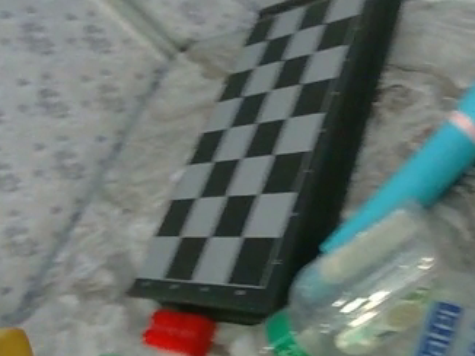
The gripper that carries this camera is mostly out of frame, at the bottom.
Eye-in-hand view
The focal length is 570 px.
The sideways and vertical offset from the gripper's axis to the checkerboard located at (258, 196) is 4 centimeters left and 18 centimeters down.
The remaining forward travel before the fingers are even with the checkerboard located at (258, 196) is 34 centimeters.
